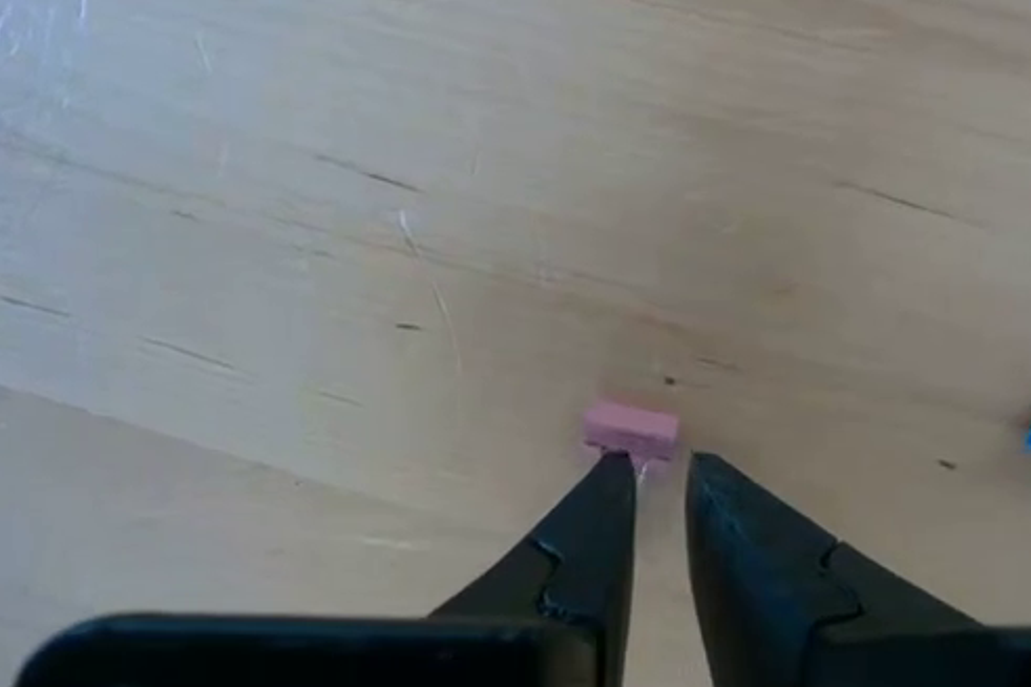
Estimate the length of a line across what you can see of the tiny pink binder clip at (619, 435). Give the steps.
Actual size ≈ 1.6 cm
Edges: (584, 428), (674, 447)
Apparent size = √((674 - 584)² + (447 - 428)²) = 92 px
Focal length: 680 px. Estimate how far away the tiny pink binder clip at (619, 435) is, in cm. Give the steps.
Distance = focal length · actual size / apparent size = 680 · 1.6 / 92 = 11.8 cm
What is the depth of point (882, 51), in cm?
10.0
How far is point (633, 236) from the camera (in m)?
0.11
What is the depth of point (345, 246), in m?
0.12
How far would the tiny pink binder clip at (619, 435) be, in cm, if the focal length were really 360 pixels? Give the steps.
Distance = focal length · actual size / apparent size = 360 · 1.6 / 92 = 6.3 cm
